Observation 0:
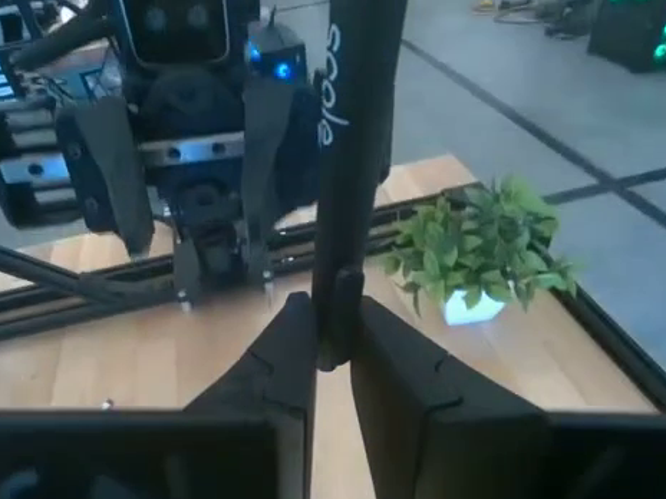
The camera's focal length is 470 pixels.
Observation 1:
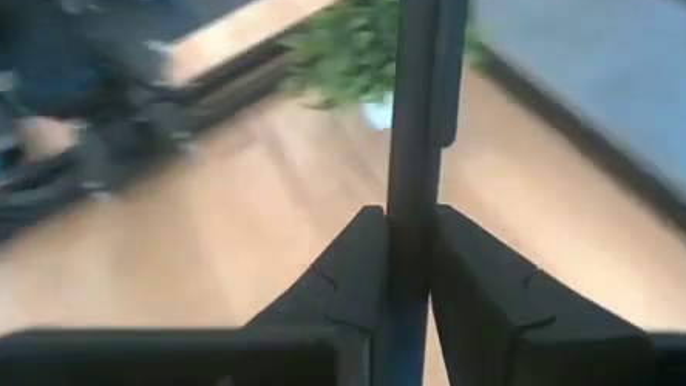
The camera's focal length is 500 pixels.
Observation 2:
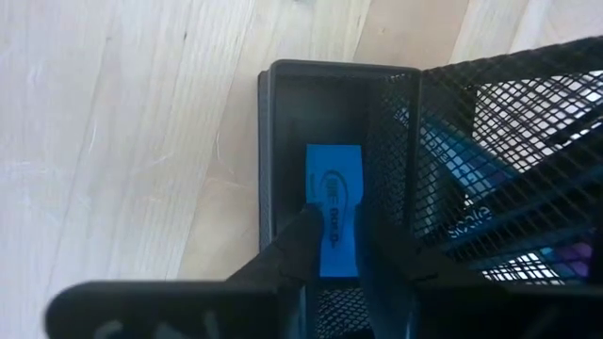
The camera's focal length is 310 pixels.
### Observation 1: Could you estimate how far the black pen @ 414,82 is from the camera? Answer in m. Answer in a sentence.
The depth of the black pen @ 414,82 is 0.097 metres.

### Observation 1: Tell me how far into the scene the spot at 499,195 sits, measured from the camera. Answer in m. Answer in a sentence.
From where the picture was taken, the spot at 499,195 is about 0.443 metres away.

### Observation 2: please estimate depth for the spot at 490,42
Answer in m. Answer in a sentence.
The distance between the lens and the spot at 490,42 is 0.154 metres.

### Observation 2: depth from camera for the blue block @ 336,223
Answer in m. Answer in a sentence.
The distance from the camera to the blue block @ 336,223 is 0.097 metres.

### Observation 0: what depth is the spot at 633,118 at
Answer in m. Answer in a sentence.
Seen from the camera, the spot at 633,118 lies at a depth of 2.602 metres.

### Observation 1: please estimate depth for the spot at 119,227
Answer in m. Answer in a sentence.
The distance from the camera to the spot at 119,227 is 0.532 metres.

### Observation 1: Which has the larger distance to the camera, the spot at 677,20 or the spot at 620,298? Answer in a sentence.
Of the spot at 677,20 and the spot at 620,298, the more remote from the camera is the spot at 677,20.

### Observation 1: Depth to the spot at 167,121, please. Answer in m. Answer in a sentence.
The estimated depth of the spot at 167,121 from the camera is 0.559 metres.

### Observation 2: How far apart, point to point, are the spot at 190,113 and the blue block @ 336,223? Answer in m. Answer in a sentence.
The spot at 190,113 and the blue block @ 336,223 sit about 0.075 metres from each other.

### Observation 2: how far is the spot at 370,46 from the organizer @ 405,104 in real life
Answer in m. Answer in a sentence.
The estimated distance from the spot at 370,46 to the organizer @ 405,104 is 0.034 metres.

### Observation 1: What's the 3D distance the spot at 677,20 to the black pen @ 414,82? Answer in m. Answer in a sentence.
From the spot at 677,20 to the black pen @ 414,82 it is 1.970 metres.

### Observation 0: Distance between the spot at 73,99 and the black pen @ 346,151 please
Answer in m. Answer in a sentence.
Going straight from the spot at 73,99 to the black pen @ 346,151 covers 0.170 metres.

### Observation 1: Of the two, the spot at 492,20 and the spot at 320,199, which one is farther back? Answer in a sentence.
Between the spot at 492,20 and the spot at 320,199, the more distant from the lens is the spot at 492,20.

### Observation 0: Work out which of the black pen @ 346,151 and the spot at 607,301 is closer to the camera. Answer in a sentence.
Of the black pen @ 346,151 and the spot at 607,301, the camera is closer to the black pen @ 346,151.

